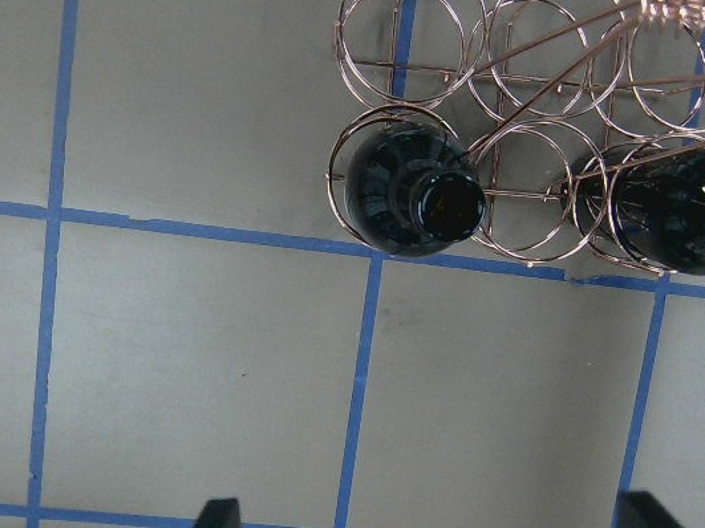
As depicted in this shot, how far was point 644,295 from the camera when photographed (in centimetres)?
49.1

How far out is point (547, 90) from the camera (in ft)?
1.467

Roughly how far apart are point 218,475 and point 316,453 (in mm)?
81

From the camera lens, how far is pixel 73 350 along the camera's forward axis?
0.482 metres

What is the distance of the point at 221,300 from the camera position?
1.578 feet

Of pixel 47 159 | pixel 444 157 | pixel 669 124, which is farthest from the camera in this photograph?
pixel 47 159

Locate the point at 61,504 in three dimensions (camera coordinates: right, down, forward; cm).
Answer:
(-23.1, 19.2, 49.5)

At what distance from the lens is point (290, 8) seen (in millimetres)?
458

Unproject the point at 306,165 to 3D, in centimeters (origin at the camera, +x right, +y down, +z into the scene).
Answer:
(-3.5, -7.5, 47.1)

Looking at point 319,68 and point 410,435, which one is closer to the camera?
point 319,68

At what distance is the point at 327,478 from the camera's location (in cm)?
50.0

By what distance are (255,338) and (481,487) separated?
0.225 metres

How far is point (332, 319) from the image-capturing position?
0.485 m

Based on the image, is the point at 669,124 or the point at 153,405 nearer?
the point at 669,124

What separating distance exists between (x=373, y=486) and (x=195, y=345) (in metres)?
0.184

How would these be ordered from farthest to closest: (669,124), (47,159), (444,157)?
1. (47,159)
2. (669,124)
3. (444,157)

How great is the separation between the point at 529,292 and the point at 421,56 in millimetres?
203

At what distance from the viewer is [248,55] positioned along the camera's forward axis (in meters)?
0.461

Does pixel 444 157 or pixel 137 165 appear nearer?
pixel 444 157

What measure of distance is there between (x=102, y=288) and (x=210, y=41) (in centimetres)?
20.2

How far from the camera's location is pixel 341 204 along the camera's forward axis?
475 millimetres

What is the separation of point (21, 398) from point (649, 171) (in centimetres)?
47.6

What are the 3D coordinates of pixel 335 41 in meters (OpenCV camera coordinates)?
(-0.013, -0.165, 0.460)
